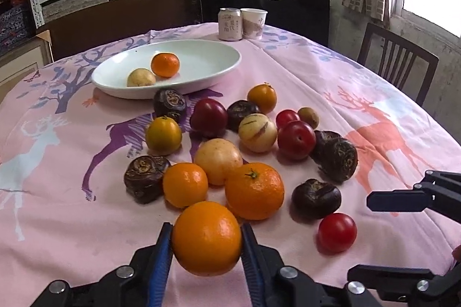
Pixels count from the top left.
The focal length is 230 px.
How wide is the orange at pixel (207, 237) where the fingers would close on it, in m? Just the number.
0.03
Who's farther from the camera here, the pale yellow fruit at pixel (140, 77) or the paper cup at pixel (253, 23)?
paper cup
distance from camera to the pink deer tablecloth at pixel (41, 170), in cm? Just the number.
22
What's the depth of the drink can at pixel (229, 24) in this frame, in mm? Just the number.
502
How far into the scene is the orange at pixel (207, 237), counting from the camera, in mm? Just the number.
103
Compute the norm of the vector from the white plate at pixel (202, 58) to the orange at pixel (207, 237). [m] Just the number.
0.40
